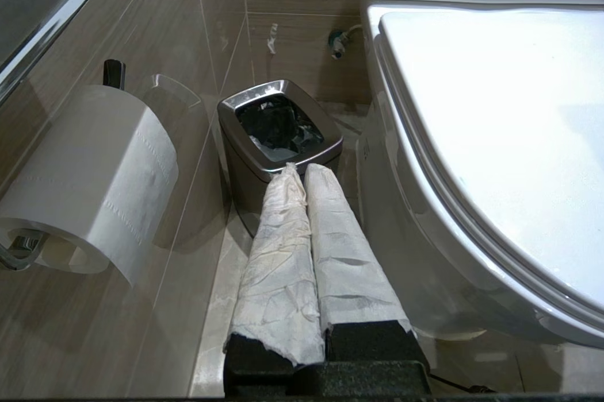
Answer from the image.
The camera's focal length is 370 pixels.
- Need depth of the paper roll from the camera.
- About 0.198 metres.
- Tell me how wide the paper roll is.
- About 0.086 metres.
